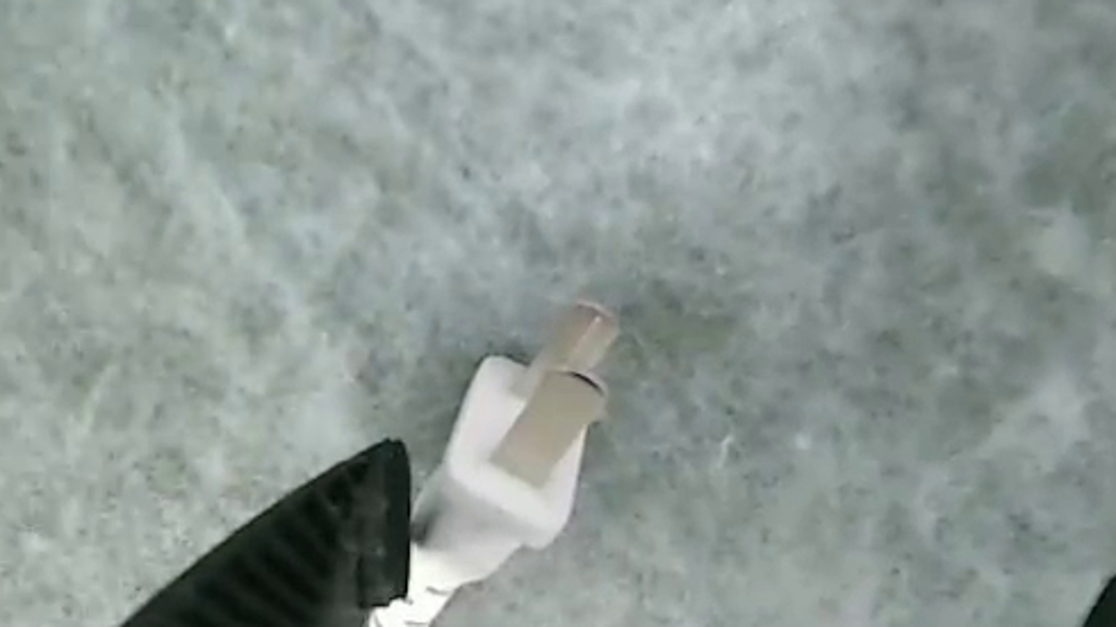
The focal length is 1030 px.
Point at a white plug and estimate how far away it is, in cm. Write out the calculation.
Pixel: (497, 498)
Opposite edges: (444, 458), (571, 515)
Span in pixels = √((571 − 444)² + (515 − 458)²) = 139 px
Real span ≈ 1.6 cm
Depth = focal length × real span / span in pixels = 1030 × 1.6 / 139 = 11.9 cm
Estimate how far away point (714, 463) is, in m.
0.130
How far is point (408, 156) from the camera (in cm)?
11.3
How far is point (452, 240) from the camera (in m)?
0.117
